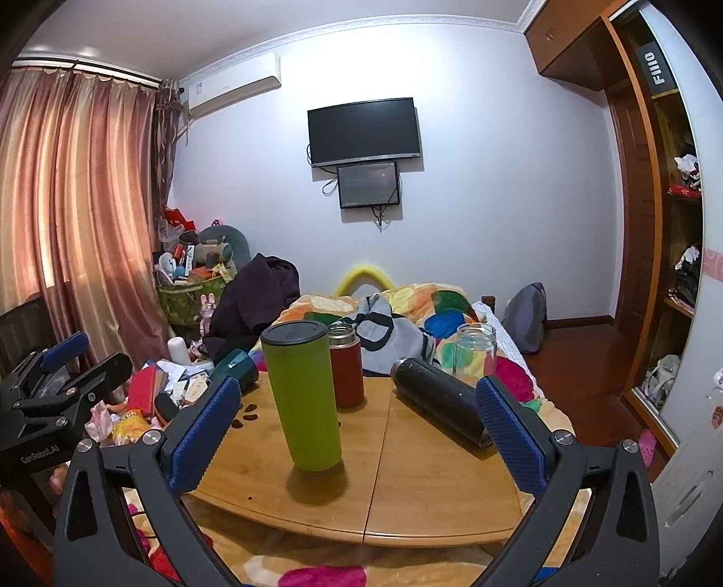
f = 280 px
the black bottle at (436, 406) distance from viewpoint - 1.2 feet.
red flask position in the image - (345, 366)
